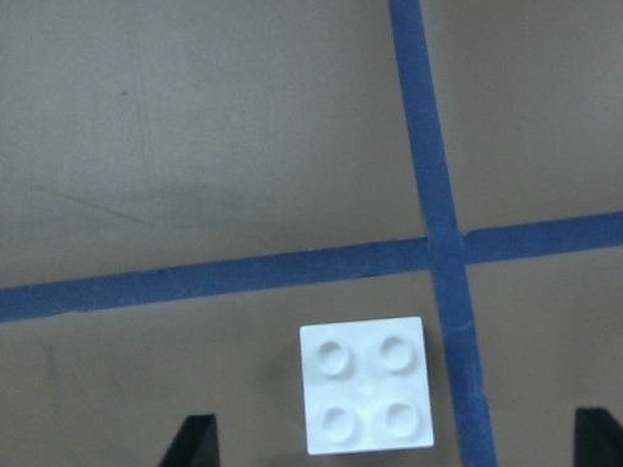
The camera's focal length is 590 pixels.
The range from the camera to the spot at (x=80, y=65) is 7.5in.
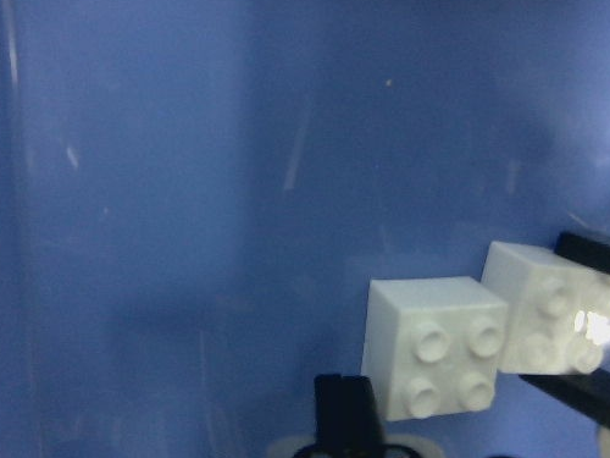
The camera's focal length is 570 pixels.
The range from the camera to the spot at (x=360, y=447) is 4.8in.
